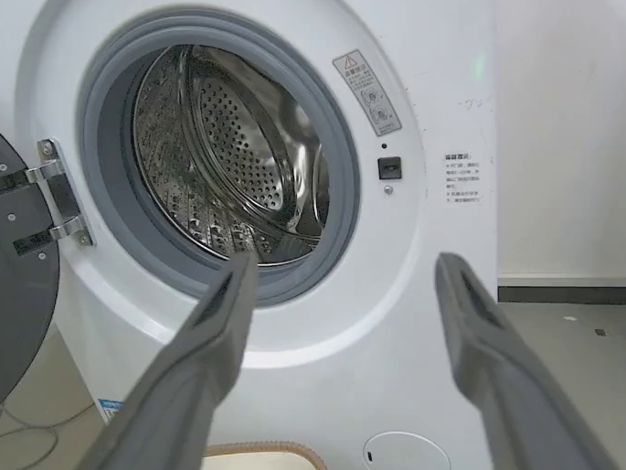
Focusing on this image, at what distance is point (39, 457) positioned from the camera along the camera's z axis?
83.9cm

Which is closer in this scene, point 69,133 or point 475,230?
point 475,230

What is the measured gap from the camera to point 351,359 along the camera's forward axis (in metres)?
0.531

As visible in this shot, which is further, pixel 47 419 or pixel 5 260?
pixel 47 419

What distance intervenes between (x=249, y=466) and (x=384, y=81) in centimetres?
49.2

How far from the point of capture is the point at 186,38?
442 millimetres

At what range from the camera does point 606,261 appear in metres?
0.881

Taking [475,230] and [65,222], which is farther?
[65,222]

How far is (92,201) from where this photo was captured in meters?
0.577

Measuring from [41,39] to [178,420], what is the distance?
1.840ft

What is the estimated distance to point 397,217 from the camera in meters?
0.454

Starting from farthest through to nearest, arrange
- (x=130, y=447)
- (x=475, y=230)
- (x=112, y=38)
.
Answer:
(x=112, y=38) → (x=475, y=230) → (x=130, y=447)

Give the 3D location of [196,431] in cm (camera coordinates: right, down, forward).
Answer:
(-1.9, 3.2, 7.4)

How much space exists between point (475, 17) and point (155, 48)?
0.308 m

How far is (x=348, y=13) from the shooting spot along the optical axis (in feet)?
1.248

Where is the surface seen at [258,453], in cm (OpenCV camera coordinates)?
(-6.9, 27.7, 57.0)

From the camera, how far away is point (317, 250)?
49.8 cm

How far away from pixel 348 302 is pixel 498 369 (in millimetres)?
442

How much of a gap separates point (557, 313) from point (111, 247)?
0.868m

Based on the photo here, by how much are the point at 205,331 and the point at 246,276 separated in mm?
19

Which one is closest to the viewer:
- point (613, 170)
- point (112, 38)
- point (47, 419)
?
point (112, 38)

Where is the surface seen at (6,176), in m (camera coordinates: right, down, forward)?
(-0.351, -0.067, 0.529)

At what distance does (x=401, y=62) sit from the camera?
1.224 feet
